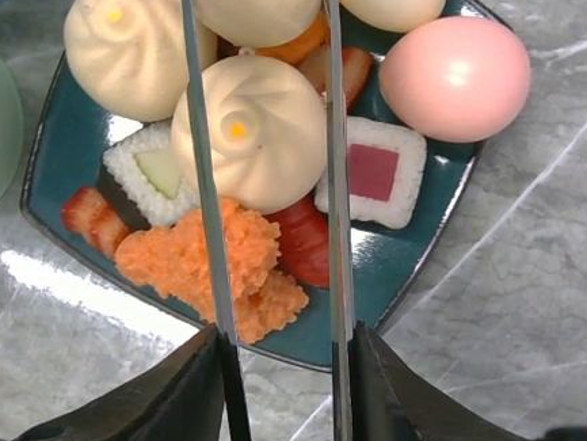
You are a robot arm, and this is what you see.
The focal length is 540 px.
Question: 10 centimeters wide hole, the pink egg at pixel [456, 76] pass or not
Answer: yep

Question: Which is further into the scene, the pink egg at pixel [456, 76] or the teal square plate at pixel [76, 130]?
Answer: The teal square plate, it's more distant.

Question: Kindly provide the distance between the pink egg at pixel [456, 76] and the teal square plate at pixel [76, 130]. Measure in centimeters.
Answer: Best guess: 16.6 centimeters.

